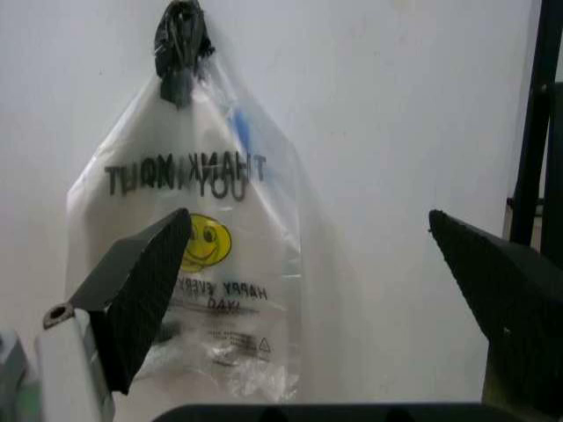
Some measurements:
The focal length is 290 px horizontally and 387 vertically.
Is the surface at (290, 251) located more distant from the camera compared to the surface at (411, 279)? No.
Depth estimate for the surface at (426, 187), please. Reply in plain English. It's about 445 millimeters away.
how far away is the surface at (164, 354) from the camera in this shot
Reply in plain English. Maybe 468 millimeters.
What's the 3D distance the surface at (290, 251) to the surface at (164, 354)? Reply in plain English. They're about 259 millimeters apart.
From this vantage point, how far off is the surface at (259, 289)? Reply in plain English. I'd estimate 413 millimeters.
Quick check: how far is the surface at (259, 289) from the surface at (98, 23)? Reply in plain English. It comes to 373 millimeters.
How far does the surface at (98, 23) lie from the point of view of this shot? Reply in plain English. 410 millimeters.
